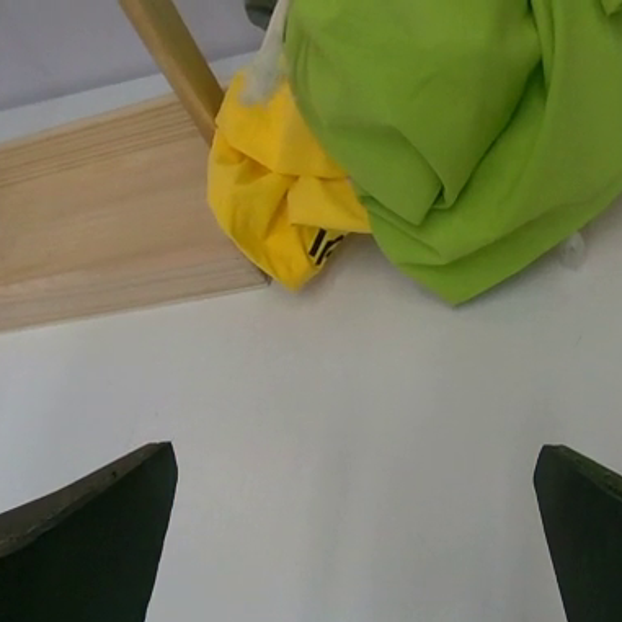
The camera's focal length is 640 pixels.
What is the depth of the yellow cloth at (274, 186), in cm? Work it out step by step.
True span ≈ 14.4 cm
Opposite edges: (222, 105), (323, 263)
Span in pixels = √((323 - 222)² + (263 - 105)²) = 188 px
Distance from the camera = focal length × true span / span in pixels = 640 × 14.4 / 188 = 49.0 cm
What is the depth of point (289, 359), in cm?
51.6
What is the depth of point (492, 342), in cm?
46.9
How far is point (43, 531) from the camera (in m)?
0.088
